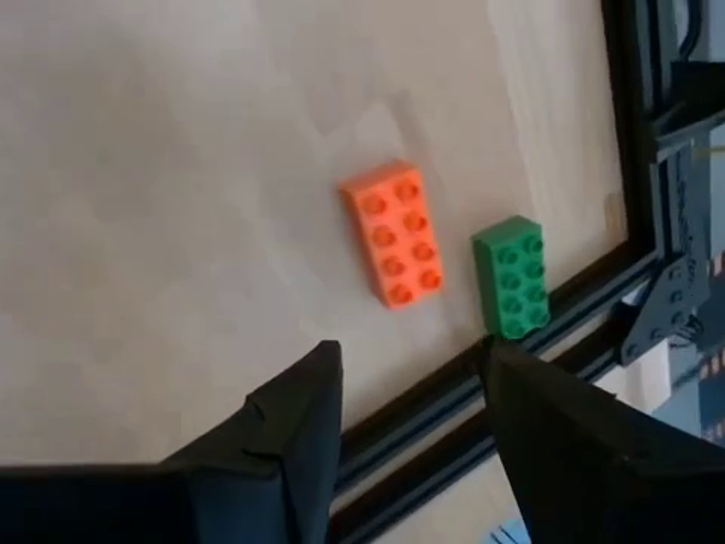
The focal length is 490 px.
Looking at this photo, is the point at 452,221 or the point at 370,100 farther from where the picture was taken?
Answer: point at 452,221
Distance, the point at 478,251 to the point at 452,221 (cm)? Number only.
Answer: 2.4
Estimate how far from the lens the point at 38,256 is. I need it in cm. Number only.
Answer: 18.4
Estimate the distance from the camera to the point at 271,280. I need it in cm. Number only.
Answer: 22.6
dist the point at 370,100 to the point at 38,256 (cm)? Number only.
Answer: 14.6
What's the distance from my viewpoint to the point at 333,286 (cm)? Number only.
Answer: 24.1
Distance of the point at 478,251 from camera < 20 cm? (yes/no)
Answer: No.
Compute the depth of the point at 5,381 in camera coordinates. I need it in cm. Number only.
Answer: 19.7
